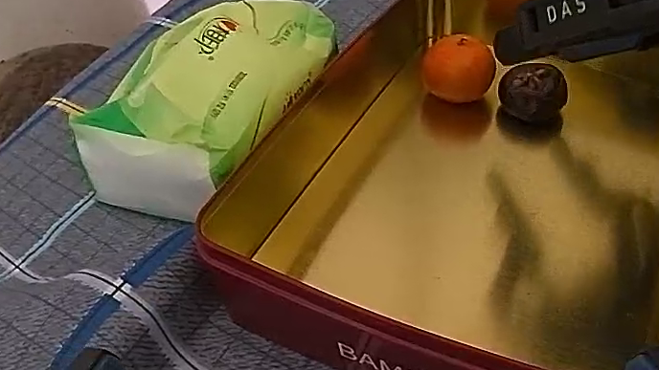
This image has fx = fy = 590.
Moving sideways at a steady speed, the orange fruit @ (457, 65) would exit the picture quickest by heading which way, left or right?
Right.
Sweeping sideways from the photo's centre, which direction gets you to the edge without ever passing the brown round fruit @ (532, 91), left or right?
Left.
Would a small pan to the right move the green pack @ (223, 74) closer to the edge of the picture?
Yes.
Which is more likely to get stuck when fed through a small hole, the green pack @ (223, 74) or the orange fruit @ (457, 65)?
The green pack.
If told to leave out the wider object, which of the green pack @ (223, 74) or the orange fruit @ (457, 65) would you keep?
The orange fruit.
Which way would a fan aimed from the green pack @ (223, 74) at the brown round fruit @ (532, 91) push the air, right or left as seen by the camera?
Right.
